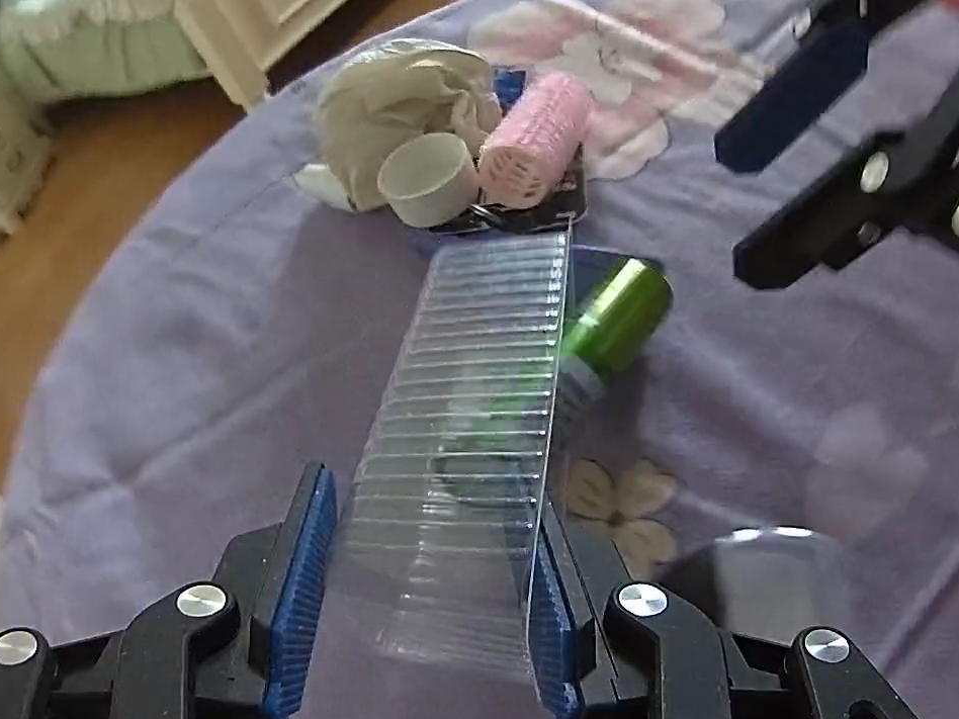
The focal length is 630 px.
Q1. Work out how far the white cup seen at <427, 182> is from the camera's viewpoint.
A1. Somewhere near 212mm.

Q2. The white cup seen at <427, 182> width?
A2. Approximately 33mm.

